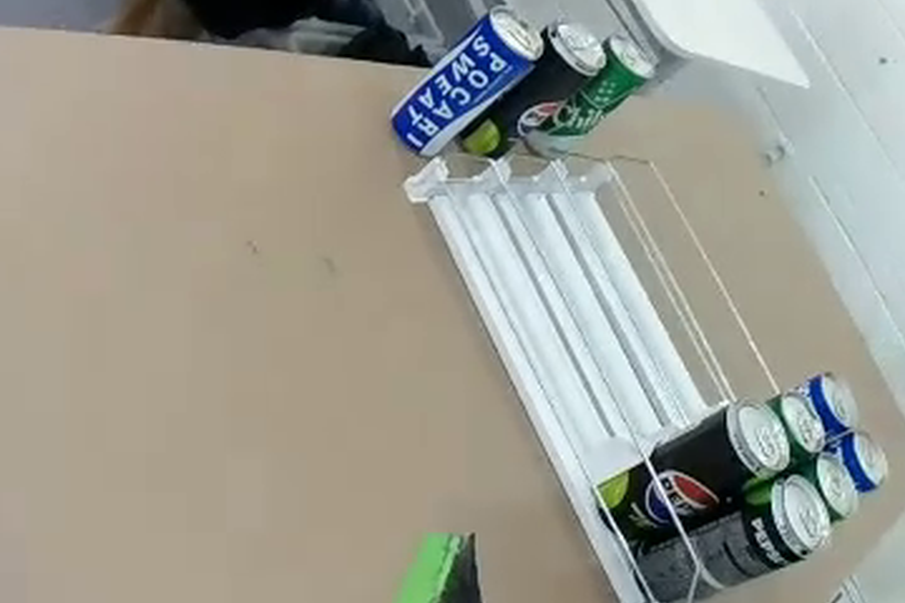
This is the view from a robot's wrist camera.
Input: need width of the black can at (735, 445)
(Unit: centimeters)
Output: 5.6 cm
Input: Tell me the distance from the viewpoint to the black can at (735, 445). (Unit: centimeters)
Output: 56.3 cm
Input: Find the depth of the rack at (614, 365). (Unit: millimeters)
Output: 749 mm
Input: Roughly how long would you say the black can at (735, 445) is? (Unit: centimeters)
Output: 13.5 cm
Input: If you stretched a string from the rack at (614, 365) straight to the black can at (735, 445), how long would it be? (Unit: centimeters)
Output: 20.1 cm
